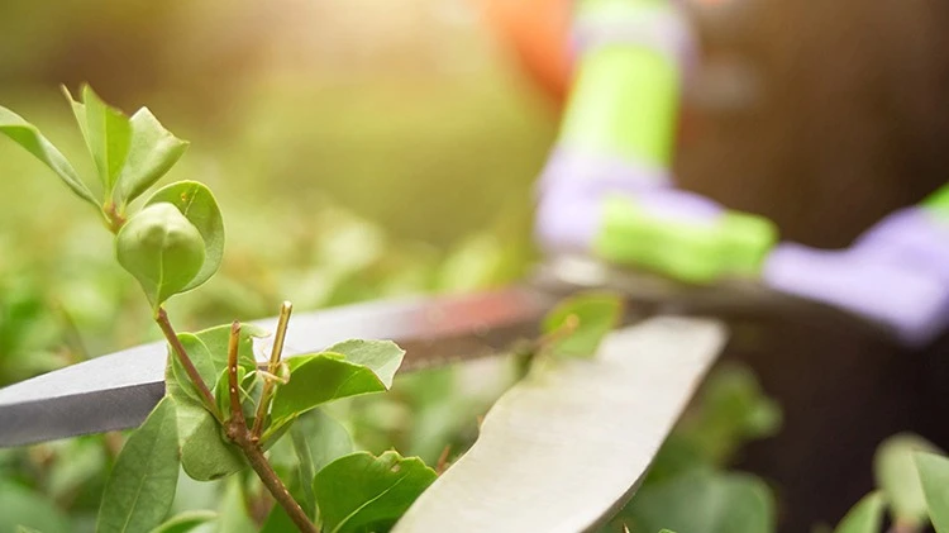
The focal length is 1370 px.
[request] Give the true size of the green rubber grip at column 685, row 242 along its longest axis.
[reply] I make the green rubber grip at column 685, row 242 about 2.1 inches.
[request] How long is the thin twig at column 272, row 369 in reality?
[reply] It measures roughly 1.0 inches.
